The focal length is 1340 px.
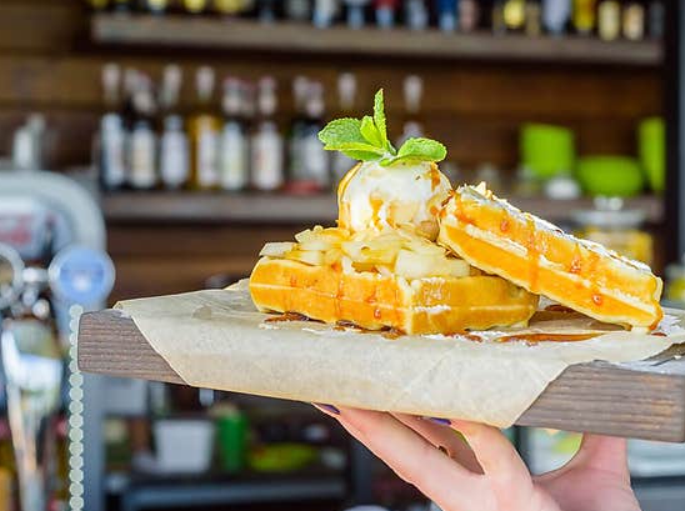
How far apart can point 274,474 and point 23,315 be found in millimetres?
1355

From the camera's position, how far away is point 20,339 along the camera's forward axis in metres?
2.17

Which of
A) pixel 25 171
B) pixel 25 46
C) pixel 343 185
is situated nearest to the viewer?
pixel 343 185

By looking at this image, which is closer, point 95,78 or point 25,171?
point 25,171

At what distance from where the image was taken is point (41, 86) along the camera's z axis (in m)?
3.83

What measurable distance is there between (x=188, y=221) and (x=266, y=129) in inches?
15.9

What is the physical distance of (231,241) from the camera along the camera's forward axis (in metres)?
3.97

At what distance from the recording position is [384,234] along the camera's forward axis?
0.99 meters

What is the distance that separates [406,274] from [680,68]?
205cm

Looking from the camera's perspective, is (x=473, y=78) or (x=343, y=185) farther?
(x=473, y=78)

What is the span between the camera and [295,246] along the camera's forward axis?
1.02 metres

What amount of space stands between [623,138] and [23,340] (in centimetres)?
271

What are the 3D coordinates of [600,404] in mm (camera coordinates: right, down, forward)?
(149, 86, 774)

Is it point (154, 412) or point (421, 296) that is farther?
point (154, 412)

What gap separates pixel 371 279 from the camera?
0.92 m

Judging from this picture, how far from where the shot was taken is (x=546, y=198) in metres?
3.90

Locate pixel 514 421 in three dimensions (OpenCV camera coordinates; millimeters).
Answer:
(103, 100, 801)

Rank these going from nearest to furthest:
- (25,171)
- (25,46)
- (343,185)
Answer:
(343,185) → (25,171) → (25,46)

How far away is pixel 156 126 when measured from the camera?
3.79m

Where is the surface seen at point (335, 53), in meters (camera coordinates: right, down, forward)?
(-0.02, -0.57, 3.78)

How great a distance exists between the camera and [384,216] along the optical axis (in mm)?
1015

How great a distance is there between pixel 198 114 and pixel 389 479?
115 centimetres

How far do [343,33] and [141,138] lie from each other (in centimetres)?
62
